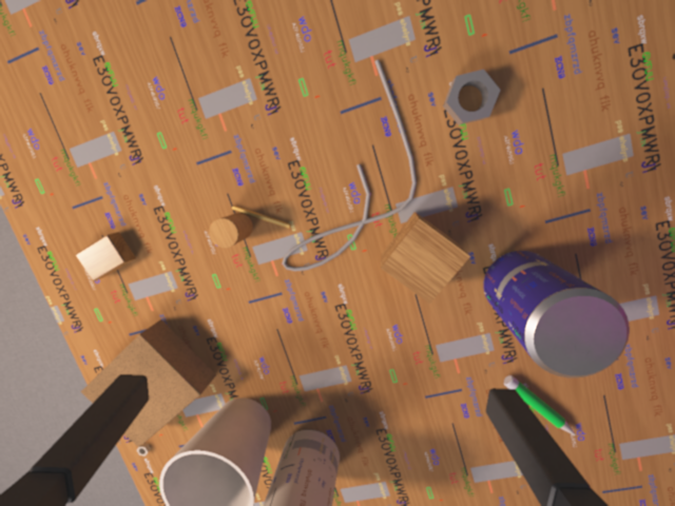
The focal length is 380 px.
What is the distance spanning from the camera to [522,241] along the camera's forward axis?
1.181ft

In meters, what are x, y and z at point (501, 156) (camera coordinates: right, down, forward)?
(0.151, -0.089, 0.345)

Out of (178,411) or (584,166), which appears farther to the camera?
(178,411)

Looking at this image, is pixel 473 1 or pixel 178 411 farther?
pixel 178 411

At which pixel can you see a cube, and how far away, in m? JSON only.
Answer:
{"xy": [423, 257], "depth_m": 0.321}

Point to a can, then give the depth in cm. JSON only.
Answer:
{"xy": [556, 314], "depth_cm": 25.0}

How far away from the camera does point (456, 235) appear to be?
366 mm

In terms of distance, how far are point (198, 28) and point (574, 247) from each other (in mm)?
410

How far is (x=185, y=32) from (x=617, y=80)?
1.279 feet

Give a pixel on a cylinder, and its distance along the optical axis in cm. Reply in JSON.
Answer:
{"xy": [230, 230], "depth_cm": 35.1}

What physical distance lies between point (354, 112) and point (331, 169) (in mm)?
57

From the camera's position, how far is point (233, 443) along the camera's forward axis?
359mm

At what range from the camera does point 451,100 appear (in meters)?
0.321

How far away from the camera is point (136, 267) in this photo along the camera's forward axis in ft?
1.368

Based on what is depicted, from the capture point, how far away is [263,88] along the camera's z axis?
35.8 centimetres

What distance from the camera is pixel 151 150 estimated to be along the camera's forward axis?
38.5 centimetres

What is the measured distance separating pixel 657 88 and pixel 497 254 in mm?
189

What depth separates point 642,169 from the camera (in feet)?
1.094

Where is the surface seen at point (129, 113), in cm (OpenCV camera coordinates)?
(-21.0, -14.1, 37.9)

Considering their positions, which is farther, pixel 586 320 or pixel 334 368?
pixel 334 368

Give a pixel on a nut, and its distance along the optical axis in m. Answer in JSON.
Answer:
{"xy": [482, 86], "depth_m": 0.323}

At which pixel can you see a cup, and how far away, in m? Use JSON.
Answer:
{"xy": [213, 475], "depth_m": 0.405}
